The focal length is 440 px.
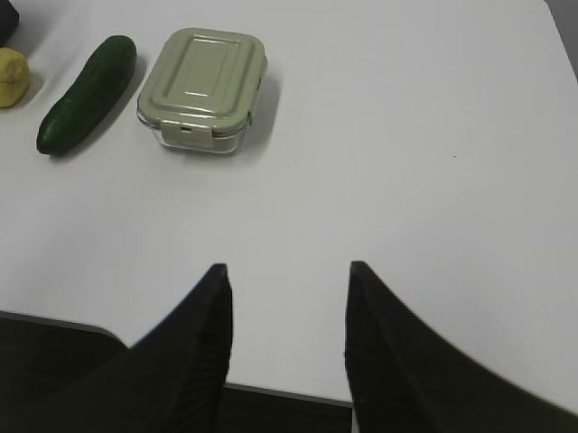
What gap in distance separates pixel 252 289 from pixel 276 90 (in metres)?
0.237

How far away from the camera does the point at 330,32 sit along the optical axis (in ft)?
1.829

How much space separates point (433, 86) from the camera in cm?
50.9

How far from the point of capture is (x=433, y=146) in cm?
45.7

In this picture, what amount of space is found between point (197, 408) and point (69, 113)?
0.407 metres

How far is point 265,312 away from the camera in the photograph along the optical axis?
0.351 metres

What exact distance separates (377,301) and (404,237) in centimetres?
31.1

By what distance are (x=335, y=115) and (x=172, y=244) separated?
0.219 metres

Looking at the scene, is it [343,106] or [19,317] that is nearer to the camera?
[19,317]

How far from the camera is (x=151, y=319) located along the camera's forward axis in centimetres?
34.5

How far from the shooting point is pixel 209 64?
1.426 feet

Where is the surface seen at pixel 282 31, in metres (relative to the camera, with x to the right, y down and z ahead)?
(-0.011, -0.212, 0.556)

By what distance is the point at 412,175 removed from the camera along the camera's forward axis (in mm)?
435

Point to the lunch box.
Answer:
(203, 87)

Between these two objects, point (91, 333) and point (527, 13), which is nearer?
point (91, 333)

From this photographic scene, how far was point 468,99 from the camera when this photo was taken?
1.636ft

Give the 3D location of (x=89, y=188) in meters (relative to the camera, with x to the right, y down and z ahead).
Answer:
(-0.186, -0.011, 0.412)

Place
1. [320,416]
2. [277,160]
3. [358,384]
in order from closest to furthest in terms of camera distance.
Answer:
1. [358,384]
2. [320,416]
3. [277,160]
